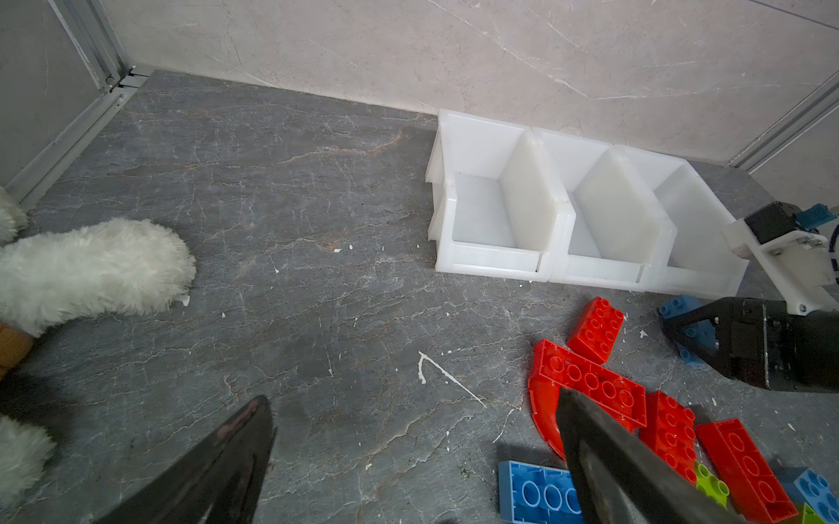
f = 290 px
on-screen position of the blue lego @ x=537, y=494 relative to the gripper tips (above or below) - below
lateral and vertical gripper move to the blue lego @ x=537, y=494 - 8.2 cm to the right / 14.2 cm down
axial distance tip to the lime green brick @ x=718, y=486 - 7.0 cm
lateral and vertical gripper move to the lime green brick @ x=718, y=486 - 24.9 cm to the right / 18.5 cm down
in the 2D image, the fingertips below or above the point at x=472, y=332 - below
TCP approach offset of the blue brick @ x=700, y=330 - 18.0 cm
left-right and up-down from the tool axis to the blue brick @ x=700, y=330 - 30.6 cm to the right / 12.6 cm down
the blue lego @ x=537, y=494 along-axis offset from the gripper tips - 4.7 cm
